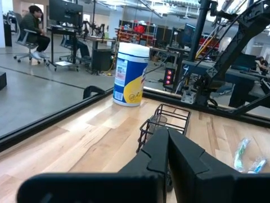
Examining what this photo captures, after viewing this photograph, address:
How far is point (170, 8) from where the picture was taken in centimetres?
426.9

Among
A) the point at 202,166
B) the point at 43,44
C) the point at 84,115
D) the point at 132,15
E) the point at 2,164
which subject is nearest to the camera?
the point at 202,166

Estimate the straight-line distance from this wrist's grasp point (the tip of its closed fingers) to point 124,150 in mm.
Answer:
341

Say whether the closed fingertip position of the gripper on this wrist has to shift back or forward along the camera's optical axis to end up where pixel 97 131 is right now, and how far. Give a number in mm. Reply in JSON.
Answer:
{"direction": "forward", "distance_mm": 386}

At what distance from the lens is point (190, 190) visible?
0.205 feet

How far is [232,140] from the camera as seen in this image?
54.9 cm

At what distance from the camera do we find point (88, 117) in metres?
0.56

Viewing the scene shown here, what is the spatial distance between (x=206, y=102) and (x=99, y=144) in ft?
1.66

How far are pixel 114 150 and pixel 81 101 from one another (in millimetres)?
272

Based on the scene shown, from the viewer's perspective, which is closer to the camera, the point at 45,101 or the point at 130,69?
the point at 130,69

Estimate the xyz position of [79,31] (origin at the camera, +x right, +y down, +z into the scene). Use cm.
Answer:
(-114.1, -142.9, 385.8)

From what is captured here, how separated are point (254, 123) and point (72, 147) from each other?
2.282ft

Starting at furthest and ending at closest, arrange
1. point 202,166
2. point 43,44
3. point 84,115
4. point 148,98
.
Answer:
1. point 43,44
2. point 148,98
3. point 84,115
4. point 202,166

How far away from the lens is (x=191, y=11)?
4.17 m

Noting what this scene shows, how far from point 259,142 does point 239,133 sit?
0.07 metres

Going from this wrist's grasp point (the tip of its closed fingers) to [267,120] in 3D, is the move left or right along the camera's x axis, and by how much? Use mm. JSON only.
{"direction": "right", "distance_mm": 546}

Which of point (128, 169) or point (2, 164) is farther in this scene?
point (2, 164)

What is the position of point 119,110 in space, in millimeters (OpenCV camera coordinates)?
(-52, 31, 645)

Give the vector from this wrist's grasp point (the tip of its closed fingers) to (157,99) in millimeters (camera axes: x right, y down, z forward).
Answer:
(84, -29, 704)

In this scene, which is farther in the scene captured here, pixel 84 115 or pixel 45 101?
pixel 45 101

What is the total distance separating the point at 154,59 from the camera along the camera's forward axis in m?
4.30

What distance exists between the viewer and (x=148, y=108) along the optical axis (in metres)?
0.70

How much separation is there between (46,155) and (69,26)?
3981 mm

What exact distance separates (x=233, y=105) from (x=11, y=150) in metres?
1.12

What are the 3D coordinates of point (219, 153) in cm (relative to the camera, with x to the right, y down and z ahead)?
(23.0, 14.1, 47.3)

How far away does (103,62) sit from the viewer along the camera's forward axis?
4.03 m

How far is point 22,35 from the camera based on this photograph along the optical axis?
3717mm
